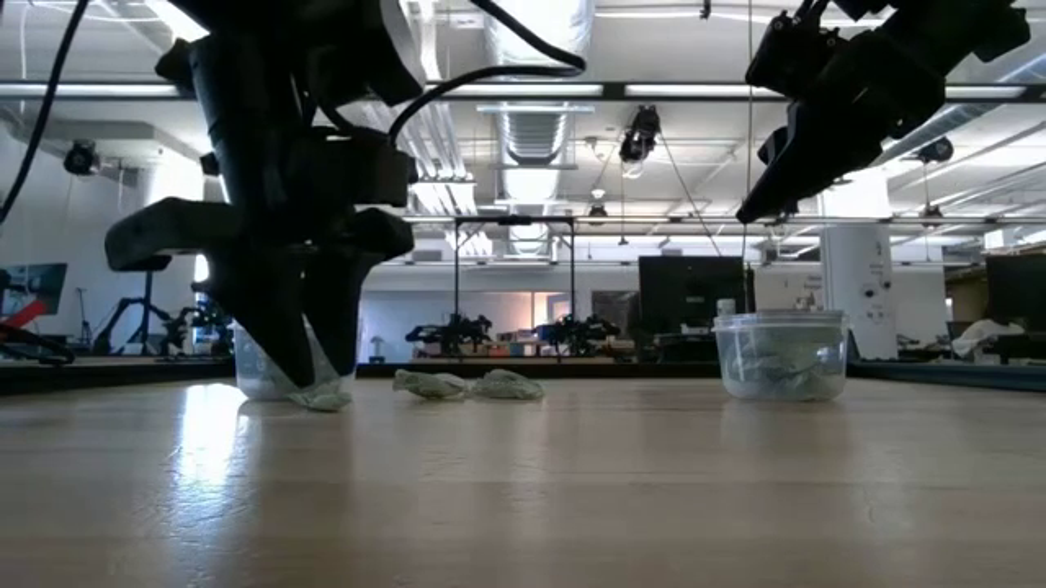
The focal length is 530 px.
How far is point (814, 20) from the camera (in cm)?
34.8
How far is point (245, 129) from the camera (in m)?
0.299
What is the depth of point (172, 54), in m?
0.319
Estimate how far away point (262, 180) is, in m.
0.297
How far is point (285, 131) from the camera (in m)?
0.302
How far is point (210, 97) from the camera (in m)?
0.304
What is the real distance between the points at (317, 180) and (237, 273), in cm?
6.5
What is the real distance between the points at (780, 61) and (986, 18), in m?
0.127
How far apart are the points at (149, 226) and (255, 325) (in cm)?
8.2
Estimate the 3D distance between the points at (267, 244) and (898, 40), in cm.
41.5
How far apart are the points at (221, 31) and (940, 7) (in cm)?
45.1
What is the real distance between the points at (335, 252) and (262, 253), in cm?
7.6
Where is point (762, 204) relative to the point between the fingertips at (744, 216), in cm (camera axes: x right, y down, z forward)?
0.5, -0.5, -1.7
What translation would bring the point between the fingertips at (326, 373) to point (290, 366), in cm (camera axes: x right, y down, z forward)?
-1.4, -0.6, -1.7
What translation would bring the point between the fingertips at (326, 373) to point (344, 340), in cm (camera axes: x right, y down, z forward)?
0.6, -1.8, 1.3
